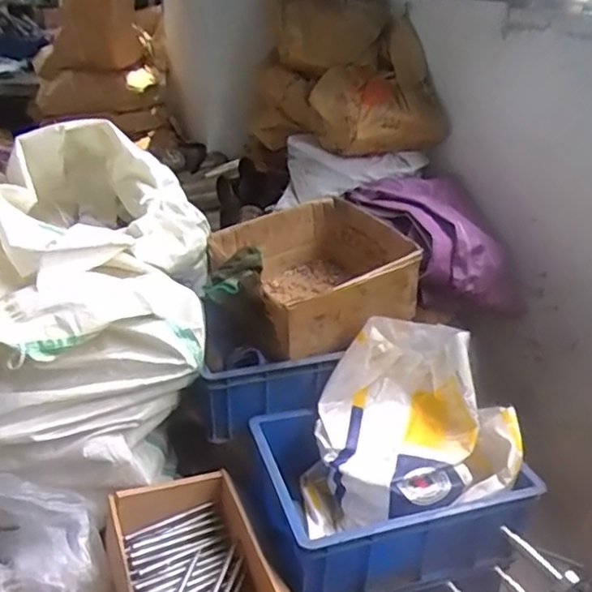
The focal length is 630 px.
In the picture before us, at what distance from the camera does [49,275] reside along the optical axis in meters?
0.90

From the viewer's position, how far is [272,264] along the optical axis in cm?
129.1

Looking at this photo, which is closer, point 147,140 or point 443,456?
point 443,456

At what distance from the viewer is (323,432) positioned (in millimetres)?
1081

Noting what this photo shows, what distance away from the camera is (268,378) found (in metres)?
1.06

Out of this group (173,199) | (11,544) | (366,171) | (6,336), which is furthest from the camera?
(366,171)

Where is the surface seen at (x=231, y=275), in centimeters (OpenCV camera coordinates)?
(-10.9, -3.5, 107.1)

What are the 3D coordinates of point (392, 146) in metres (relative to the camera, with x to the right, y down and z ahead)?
(0.242, -0.376, 1.590)

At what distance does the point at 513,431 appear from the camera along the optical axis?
3.332 ft

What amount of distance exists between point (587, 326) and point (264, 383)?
2.322 ft

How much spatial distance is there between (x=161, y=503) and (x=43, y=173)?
68.0cm

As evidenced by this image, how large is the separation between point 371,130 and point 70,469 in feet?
3.33

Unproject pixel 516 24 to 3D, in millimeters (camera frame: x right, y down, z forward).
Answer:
(485, -597, 1392)

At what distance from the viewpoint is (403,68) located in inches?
65.42

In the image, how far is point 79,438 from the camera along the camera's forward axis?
956 mm

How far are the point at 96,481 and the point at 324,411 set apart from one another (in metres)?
0.39

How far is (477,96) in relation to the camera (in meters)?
1.55

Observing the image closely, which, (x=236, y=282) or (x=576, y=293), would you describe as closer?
(x=236, y=282)

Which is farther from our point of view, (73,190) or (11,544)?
(73,190)

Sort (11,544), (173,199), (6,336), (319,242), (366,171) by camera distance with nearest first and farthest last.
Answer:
(6,336), (11,544), (173,199), (319,242), (366,171)

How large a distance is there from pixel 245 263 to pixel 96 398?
12.75 inches

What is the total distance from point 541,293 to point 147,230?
858 mm

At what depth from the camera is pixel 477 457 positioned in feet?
3.59
